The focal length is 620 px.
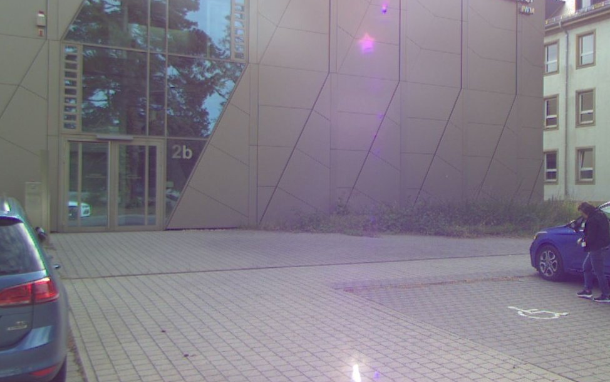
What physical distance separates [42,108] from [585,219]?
45.9ft

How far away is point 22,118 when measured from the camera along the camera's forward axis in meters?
16.9

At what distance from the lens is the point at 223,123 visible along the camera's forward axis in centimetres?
1901

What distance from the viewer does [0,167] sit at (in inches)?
656

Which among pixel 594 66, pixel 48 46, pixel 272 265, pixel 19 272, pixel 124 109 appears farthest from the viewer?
pixel 124 109

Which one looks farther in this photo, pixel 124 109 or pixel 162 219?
pixel 124 109

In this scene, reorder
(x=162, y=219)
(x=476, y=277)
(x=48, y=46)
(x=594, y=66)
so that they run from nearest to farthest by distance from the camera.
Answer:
1. (x=476, y=277)
2. (x=48, y=46)
3. (x=162, y=219)
4. (x=594, y=66)

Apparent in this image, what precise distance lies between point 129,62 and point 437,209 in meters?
24.2

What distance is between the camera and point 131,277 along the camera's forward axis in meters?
9.88

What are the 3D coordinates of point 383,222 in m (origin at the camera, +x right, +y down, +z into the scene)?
(2.46, 0.94, 18.86)

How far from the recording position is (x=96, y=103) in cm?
4003

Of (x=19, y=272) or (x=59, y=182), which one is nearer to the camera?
(x=19, y=272)

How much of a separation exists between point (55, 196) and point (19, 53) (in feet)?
11.9

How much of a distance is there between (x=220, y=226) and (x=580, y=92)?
29200 millimetres

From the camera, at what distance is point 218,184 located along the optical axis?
745 inches

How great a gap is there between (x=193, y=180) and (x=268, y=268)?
330 inches

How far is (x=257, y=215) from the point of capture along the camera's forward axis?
19.1m

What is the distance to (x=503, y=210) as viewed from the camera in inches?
766

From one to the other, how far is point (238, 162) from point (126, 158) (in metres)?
23.3

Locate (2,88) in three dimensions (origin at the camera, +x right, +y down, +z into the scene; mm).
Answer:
(-7623, -2501, 16677)

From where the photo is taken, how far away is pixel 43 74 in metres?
17.0

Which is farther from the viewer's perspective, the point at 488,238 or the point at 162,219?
the point at 162,219

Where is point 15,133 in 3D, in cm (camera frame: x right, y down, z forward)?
(-734, -141, 1680)
